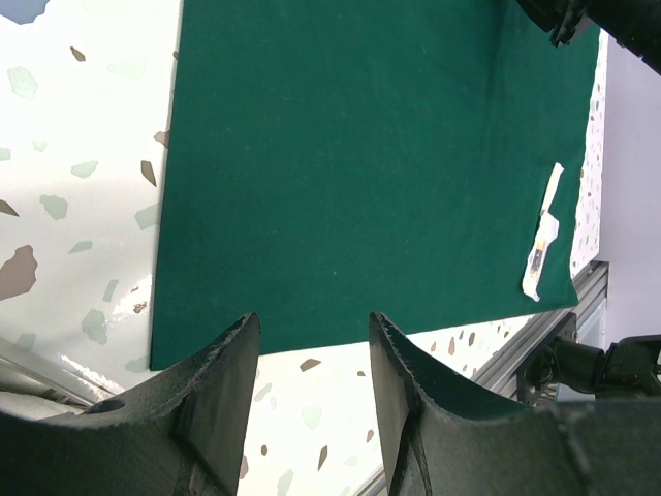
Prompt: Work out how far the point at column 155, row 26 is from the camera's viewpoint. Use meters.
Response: About 0.183 meters.

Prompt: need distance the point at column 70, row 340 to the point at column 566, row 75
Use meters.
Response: About 0.602 meters.

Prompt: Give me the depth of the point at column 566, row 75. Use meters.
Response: About 0.518 meters.

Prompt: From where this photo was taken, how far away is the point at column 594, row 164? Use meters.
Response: About 0.655 meters.

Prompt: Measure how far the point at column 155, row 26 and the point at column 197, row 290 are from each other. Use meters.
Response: About 0.128 meters.

